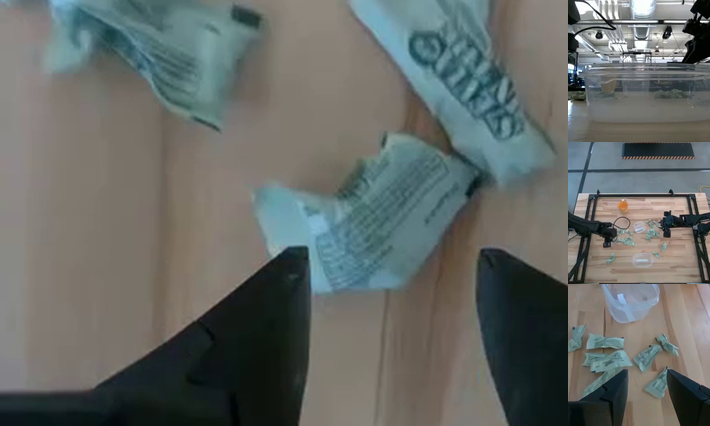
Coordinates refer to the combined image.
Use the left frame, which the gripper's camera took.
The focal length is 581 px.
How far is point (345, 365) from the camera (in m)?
0.142
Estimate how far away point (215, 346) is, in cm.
6.8
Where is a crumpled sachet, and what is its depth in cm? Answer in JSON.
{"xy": [365, 217], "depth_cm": 12.8}
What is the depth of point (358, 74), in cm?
13.3
